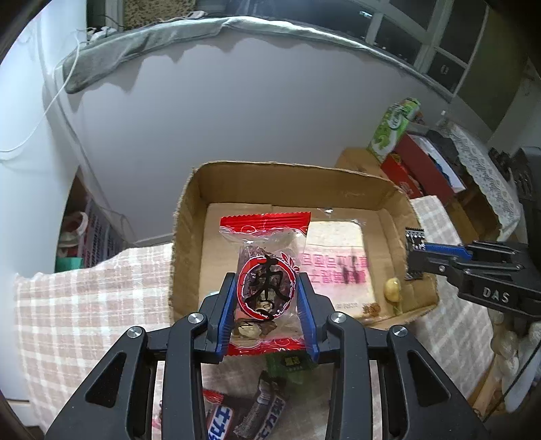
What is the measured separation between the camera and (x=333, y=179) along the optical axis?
0.230 metres

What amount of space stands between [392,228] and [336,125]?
0.550 m

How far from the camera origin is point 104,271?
17.7cm

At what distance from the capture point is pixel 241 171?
21.2cm

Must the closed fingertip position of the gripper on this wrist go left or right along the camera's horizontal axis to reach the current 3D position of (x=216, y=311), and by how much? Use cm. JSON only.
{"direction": "left", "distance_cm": 2.1}

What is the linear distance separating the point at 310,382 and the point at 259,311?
13.7 cm

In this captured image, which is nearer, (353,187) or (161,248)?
(161,248)

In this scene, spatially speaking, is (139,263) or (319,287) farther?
(139,263)

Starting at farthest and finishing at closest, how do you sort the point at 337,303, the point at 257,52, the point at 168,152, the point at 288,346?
1. the point at 168,152
2. the point at 257,52
3. the point at 337,303
4. the point at 288,346

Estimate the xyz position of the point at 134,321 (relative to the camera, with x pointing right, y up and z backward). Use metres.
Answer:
(-0.134, -0.097, -0.164)

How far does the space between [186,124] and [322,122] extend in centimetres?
43.4

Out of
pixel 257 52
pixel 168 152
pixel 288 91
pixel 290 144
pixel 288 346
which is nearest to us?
pixel 288 346

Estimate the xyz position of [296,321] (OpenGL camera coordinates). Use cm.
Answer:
(1.5, -5.0, -10.0)

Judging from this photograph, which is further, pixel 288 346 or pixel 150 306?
pixel 150 306

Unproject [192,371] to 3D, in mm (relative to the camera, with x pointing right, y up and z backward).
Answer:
(-23, -45, -49)

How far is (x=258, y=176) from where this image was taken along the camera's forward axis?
0.219 metres

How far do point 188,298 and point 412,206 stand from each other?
267 millimetres

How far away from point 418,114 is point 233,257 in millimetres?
908

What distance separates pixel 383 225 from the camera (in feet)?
0.860

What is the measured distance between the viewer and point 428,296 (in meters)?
0.168

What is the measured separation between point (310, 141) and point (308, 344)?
2.366 feet

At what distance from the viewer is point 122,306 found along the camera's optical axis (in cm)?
16.8

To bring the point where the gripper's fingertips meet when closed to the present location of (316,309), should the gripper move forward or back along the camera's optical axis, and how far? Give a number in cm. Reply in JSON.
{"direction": "back", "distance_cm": 4.6}

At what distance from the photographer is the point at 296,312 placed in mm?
101

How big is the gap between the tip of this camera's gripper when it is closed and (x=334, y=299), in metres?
0.075

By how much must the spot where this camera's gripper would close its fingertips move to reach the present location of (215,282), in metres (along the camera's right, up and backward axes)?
(-0.051, -0.022, -0.068)

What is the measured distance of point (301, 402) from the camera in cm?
14.7
